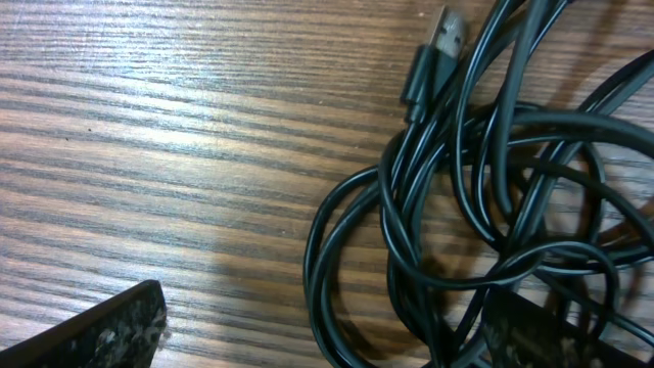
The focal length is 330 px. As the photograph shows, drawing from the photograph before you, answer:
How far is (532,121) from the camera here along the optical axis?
0.10 metres

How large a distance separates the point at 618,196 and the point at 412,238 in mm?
66

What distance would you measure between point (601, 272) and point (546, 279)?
1.7cm

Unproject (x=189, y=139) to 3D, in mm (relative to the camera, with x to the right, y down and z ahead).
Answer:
(-48, -16, 114)

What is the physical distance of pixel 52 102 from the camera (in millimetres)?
115

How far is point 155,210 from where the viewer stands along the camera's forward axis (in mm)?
117

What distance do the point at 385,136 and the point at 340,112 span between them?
0.056 feet

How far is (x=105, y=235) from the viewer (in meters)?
0.12

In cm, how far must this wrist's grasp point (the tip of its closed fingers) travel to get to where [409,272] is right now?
2.9

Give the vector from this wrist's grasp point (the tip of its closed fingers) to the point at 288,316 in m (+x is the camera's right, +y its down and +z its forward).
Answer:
(-0.013, 0.013, 0.022)

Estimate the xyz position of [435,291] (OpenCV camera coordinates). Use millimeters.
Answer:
(37, 37, 113)

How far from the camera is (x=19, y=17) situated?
0.11 metres

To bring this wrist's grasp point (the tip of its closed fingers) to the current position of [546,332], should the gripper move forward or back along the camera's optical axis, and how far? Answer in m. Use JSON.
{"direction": "back", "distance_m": 0.026}

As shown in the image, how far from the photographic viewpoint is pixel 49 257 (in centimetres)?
12.0

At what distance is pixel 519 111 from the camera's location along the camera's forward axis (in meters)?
0.10

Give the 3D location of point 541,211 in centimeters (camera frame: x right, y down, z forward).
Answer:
(6.8, 0.8, 10.5)

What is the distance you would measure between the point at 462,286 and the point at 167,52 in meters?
0.12

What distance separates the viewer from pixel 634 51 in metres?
0.10

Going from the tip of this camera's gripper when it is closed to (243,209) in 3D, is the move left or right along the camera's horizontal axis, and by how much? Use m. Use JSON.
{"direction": "left", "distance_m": 0.028}

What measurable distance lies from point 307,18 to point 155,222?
3.45 inches

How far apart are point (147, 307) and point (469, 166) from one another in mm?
105

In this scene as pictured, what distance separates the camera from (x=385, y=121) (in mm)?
111
